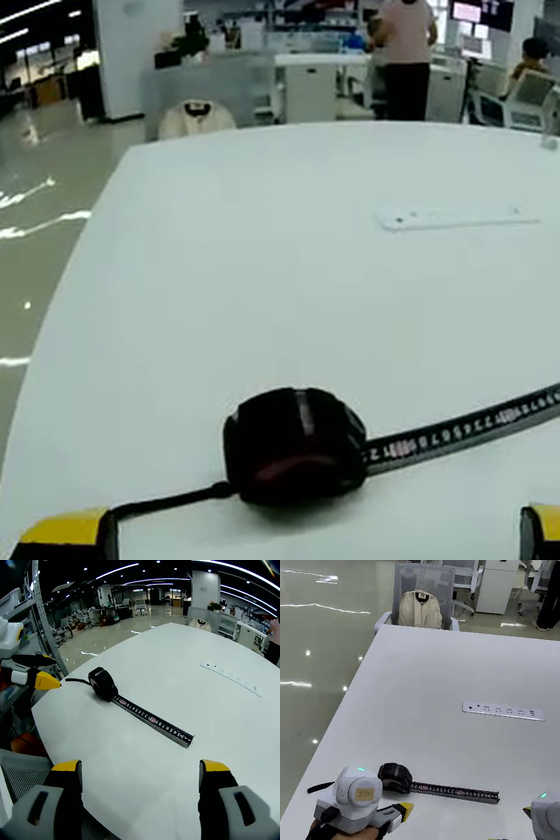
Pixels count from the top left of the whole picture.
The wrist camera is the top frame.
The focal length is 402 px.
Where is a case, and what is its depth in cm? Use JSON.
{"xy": [295, 443], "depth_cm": 20.9}
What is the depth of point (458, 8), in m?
2.99
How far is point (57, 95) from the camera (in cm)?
418.6
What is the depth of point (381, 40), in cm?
259.3
